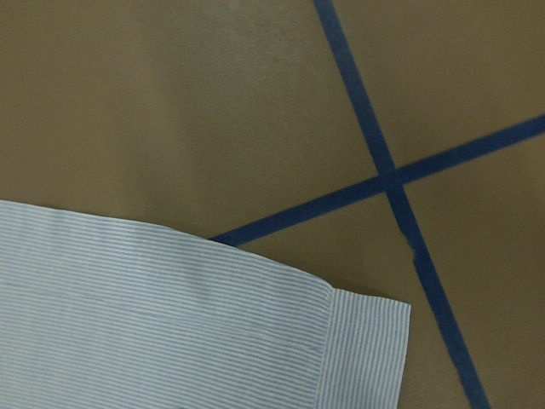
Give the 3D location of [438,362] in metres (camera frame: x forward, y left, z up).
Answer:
(0.216, -0.090, -0.088)

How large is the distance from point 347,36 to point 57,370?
0.269 metres

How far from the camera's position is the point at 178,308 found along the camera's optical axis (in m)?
0.234

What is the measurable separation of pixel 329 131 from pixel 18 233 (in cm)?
20.6

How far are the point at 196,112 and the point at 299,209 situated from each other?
87 millimetres

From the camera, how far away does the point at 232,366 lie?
227mm

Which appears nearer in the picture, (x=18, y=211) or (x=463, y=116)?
(x=463, y=116)

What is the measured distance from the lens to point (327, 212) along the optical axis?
227 millimetres

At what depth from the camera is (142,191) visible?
0.798ft

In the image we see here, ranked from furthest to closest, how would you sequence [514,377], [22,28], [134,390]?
1. [22,28]
2. [134,390]
3. [514,377]

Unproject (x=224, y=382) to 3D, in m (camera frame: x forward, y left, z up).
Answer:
(0.227, 0.028, -0.103)

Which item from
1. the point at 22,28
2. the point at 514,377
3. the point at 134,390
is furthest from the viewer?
the point at 22,28

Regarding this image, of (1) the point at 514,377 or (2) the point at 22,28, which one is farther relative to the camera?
(2) the point at 22,28

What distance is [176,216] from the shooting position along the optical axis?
24.0 centimetres

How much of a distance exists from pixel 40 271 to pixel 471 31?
29.5 cm

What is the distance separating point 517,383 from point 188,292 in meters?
0.188

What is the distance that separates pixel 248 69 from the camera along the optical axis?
23.8 centimetres

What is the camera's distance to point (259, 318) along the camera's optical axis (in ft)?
0.744

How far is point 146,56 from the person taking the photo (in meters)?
0.247

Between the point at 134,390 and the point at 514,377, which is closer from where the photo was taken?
the point at 514,377

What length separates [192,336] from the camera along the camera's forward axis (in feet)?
0.763

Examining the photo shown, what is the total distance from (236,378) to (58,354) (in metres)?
0.114

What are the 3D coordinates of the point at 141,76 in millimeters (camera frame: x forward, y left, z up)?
(247, 83, 80)
